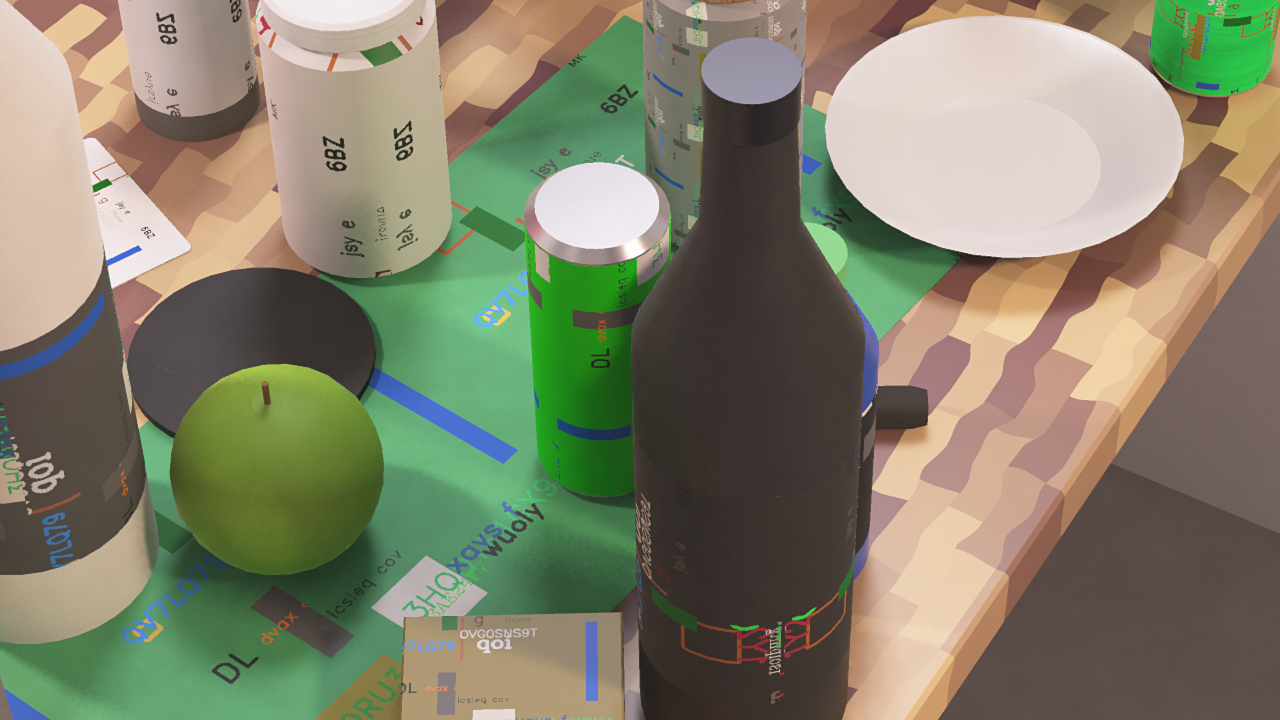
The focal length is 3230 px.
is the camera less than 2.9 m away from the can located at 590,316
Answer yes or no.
yes

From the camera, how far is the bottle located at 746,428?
About 1.02 m.

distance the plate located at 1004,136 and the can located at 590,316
Somewhere around 0.28 m.

